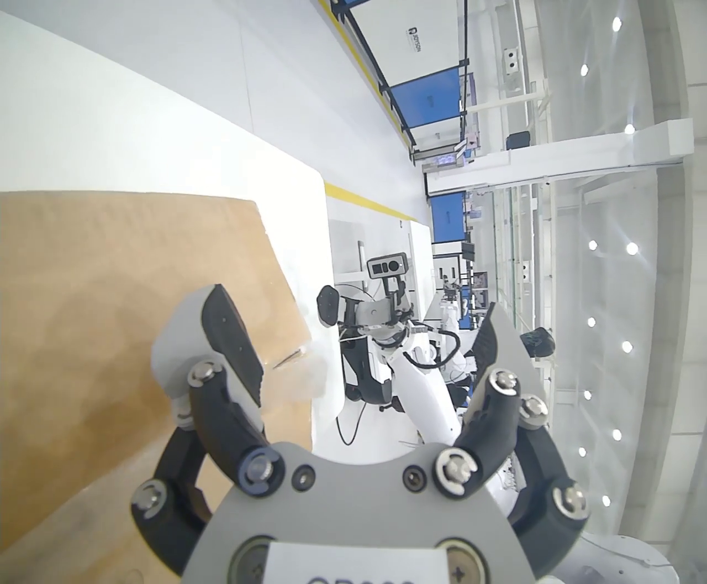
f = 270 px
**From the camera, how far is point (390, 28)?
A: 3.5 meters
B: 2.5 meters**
B

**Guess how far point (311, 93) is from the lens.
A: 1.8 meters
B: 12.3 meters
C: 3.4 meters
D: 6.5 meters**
A

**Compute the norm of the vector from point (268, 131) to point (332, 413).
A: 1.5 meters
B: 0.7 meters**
A

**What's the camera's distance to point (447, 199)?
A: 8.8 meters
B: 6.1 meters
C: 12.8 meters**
B

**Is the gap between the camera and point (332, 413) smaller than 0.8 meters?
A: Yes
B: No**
A

